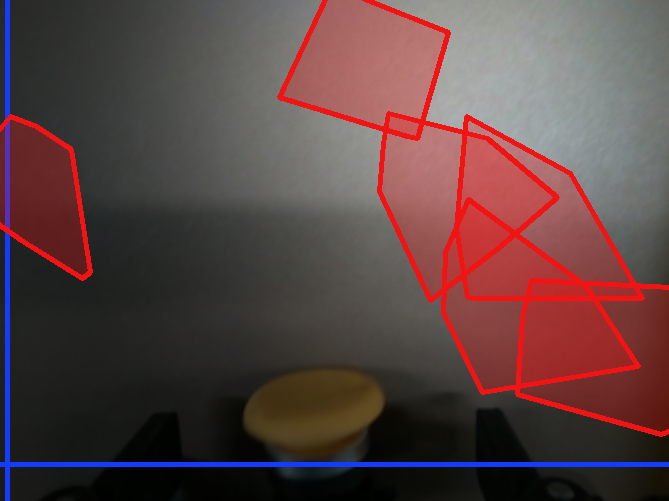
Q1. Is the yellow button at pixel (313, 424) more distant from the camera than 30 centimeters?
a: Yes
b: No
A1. b

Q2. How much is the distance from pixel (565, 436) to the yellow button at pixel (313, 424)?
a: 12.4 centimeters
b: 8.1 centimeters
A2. b

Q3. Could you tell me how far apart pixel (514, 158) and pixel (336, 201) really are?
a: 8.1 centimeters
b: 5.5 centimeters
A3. b

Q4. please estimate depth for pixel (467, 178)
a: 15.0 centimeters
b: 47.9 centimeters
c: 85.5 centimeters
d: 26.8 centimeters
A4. a

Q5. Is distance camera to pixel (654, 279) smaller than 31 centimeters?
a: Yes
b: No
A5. a

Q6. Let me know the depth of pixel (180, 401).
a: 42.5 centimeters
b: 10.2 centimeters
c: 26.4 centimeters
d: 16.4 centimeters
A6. d

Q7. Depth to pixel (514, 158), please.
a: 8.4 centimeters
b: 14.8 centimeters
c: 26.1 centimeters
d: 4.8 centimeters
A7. b

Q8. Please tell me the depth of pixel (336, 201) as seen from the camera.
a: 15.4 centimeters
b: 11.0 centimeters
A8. a

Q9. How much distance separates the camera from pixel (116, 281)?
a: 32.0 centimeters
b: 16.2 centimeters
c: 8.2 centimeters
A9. b

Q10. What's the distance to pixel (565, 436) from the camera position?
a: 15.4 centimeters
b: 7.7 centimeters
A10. a

